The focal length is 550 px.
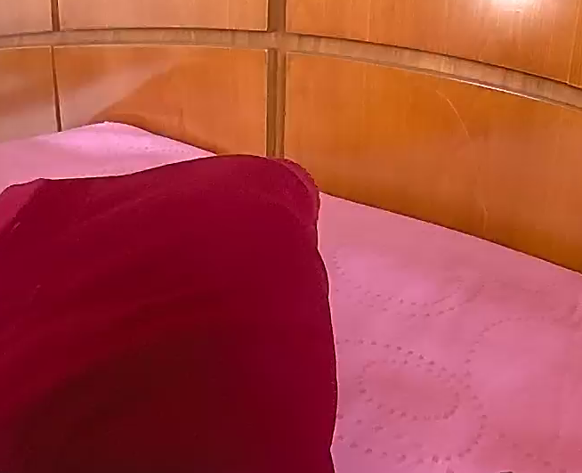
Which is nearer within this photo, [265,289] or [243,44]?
[265,289]

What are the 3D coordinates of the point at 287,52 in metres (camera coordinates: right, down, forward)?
(-0.001, -0.192, 0.546)

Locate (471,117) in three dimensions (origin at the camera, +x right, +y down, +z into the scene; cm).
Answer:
(16.6, -11.4, 48.0)

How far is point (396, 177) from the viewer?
21.25 inches

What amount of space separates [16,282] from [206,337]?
0.099 meters

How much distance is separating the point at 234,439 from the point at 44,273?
123mm

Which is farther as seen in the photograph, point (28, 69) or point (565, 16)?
point (28, 69)

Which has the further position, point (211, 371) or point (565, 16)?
point (565, 16)

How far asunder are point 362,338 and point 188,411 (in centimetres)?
16.1

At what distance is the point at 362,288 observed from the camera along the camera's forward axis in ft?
1.182

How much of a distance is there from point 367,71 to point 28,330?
421mm

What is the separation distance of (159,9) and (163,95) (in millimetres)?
109

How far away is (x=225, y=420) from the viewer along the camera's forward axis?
159 millimetres

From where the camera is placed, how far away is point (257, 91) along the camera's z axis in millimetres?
579

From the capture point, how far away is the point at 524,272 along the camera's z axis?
42.4cm

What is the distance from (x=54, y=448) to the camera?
0.142m

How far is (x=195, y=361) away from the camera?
17.5 centimetres

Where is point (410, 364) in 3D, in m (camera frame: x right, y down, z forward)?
(0.065, 0.067, 0.283)

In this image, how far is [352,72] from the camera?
52.2 centimetres

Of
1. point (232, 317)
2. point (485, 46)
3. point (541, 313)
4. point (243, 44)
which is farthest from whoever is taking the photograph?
point (243, 44)

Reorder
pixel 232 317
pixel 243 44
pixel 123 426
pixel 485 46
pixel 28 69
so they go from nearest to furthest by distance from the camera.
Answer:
pixel 123 426 → pixel 232 317 → pixel 485 46 → pixel 243 44 → pixel 28 69

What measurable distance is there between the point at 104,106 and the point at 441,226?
460 millimetres

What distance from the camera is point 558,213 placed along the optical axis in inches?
18.40
